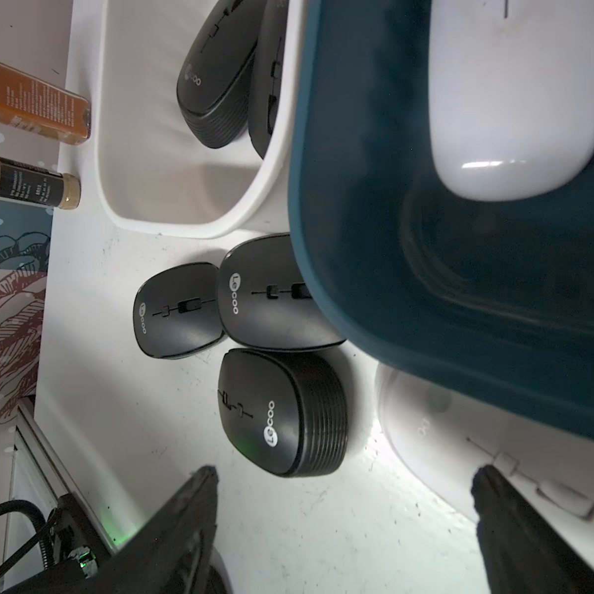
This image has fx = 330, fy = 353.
Q: Would pulling the stray mouse at column 281, row 399 toward the white mouse at column 519, row 56 mean dragging it to the left in the image?
A: no
Q: After a horizontal flip of the picture, would the white mouse at column 519, row 56 sit further to the left or right than the stray mouse at column 281, row 399?
A: left
